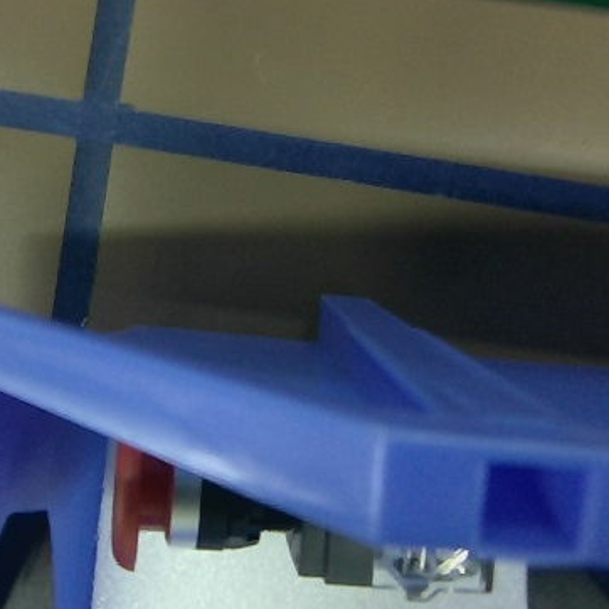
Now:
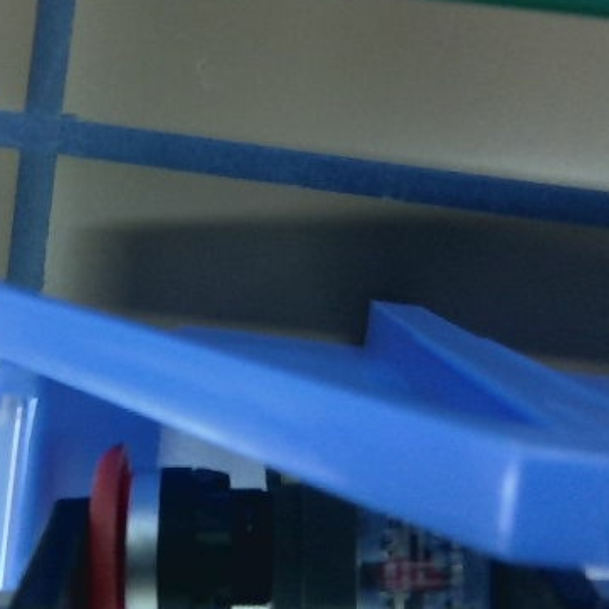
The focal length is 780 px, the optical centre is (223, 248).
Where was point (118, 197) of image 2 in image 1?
[172, 188]
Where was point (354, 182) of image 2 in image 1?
[407, 179]
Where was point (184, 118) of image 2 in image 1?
[240, 111]
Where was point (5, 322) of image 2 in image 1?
moved
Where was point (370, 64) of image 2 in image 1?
[426, 62]
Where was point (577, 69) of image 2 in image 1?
out of view
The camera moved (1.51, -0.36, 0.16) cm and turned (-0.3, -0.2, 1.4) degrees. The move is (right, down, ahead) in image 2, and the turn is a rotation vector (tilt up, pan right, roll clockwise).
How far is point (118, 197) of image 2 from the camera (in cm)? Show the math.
Match in image 1: (172, 188)
Lens distortion: small
With the camera's turn undone = (172, 188) rotated by (0.3, 0.2, -1.4) degrees = (173, 185)
Disparity in x = 173 − 118 = 55 px
Pixels from centre = 173 − 223 = -50 px
Depth = (focal length × move right − pixels from centre × move ahead) / disparity = (780 × 1.51 − (-50) × 0.16) / 55 = (1177.8 − (-8)) / 55 = 1185.8 / 55 = 21.6 cm
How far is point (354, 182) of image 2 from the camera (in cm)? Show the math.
Match in image 1: (407, 179)
Lens distortion: small
With the camera's turn undone = (407, 179) rotated by (0.3, 0.2, -1.4) degrees = (408, 170)
Disparity in x = 408 − 354 = 54 px
Pixels from centre = 408 − 223 = 185 px
Depth = (focal length × move right − pixels from centre × move ahead) / disparity = (780 × 1.51 − 185 × 0.16) / 54 = (1177.8 − 29.6) / 54 = 1148.2 / 54 = 21.3 cm
